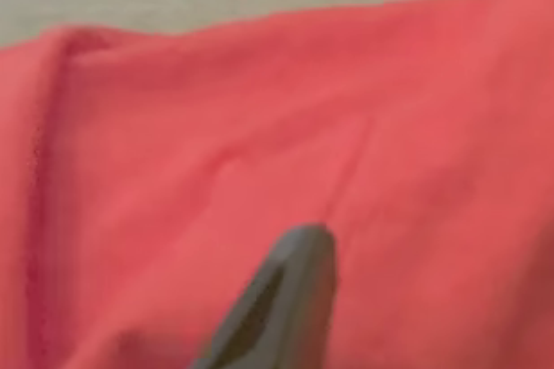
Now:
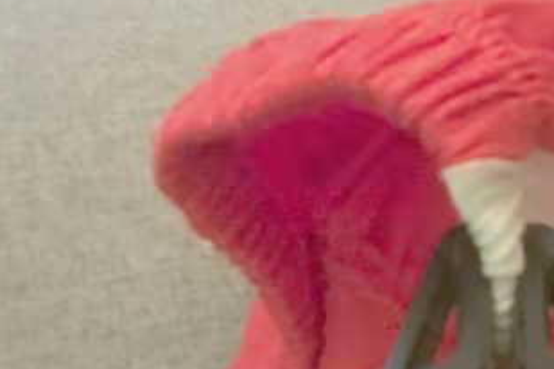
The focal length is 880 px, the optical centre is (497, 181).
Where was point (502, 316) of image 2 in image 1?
moved
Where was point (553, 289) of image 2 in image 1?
on the gripper
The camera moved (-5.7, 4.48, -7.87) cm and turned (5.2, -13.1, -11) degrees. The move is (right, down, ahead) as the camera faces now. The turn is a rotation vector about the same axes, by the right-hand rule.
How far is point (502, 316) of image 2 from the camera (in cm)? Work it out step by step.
In image 1: it moved, so can't triangulate
Estimated depth ≈ 9.1 cm
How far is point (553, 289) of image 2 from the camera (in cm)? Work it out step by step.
In image 1: it moves with the camera, so can't triangulate
Estimated depth ≈ 9.6 cm
